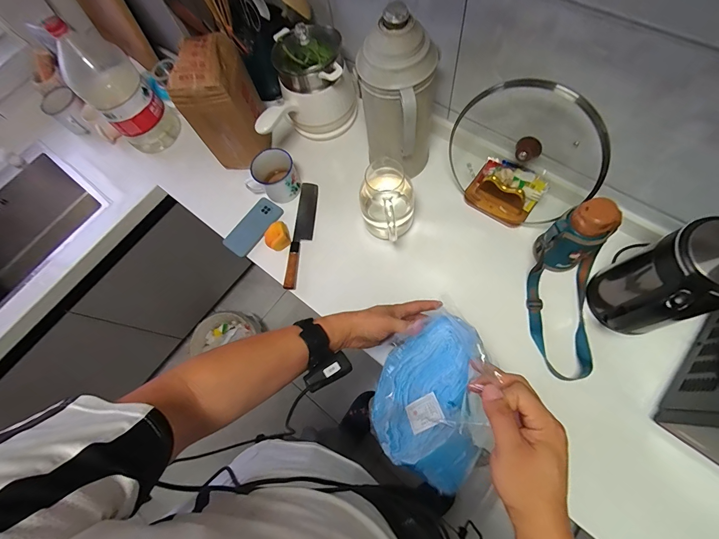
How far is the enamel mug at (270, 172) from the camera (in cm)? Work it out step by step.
Opposite edges: (245, 182), (301, 182)
True size ≈ 14.7 cm
Size in the image = 301 - 245 = 56 px
Focal length ≈ 340 px
Distance = focal length · true size / size in the image = 340 · 14.7 / 56 = 89.2 cm
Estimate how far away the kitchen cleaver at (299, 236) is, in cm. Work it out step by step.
Opposite edges: (312, 183), (292, 289)
True size ≈ 27.4 cm
Size in the image = √((312 - 292)² + (289 - 183)²) = 108 px
Distance = focal length · true size / size in the image = 340 · 27.4 / 108 = 86.3 cm
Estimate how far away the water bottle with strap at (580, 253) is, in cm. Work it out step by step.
Opposite edges: (594, 197), (557, 379)
True size ≈ 35.1 cm
Size in the image = √((594 - 557)² + (379 - 197)²) = 186 px
Distance = focal length · true size / size in the image = 340 · 35.1 / 186 = 64.2 cm
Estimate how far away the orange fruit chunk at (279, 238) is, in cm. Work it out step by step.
Opposite edges: (279, 220), (278, 251)
True size ≈ 7.8 cm
Size in the image = √((279 - 278)² + (251 - 220)²) = 31 px
Distance = focal length · true size / size in the image = 340 · 7.8 / 31 = 85.5 cm
